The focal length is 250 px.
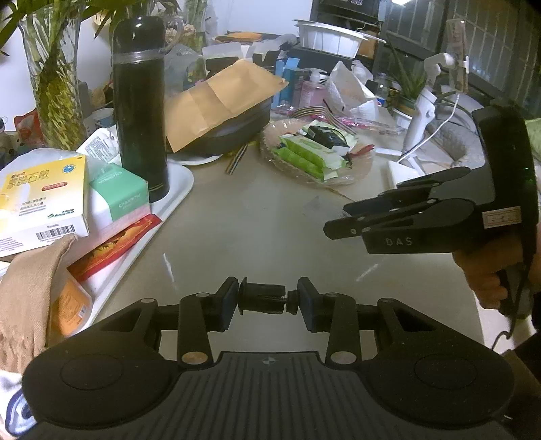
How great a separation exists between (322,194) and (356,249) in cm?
11.6

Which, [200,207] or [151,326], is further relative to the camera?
[200,207]

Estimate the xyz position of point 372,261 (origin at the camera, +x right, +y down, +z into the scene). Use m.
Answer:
(0.132, 0.045, 0.296)

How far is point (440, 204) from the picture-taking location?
5.89 inches

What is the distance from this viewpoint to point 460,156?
42.69 inches

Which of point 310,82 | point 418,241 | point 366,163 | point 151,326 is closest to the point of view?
point 151,326

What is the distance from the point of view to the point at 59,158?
0.681ft

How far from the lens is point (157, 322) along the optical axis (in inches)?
3.33

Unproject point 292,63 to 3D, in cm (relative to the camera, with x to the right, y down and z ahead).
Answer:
(6.6, -44.4, 58.4)

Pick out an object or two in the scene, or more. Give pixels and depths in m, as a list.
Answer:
- small black fitting (262,299): 0.135 m

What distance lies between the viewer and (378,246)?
168 millimetres

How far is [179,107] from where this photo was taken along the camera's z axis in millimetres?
336

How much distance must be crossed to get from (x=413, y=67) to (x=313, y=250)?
186.2cm

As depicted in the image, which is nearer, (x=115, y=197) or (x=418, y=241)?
(x=418, y=241)

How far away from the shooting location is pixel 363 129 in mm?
597

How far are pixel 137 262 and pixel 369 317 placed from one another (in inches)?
9.57

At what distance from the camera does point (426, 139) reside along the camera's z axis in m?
0.466

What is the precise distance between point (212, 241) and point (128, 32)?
0.258 meters
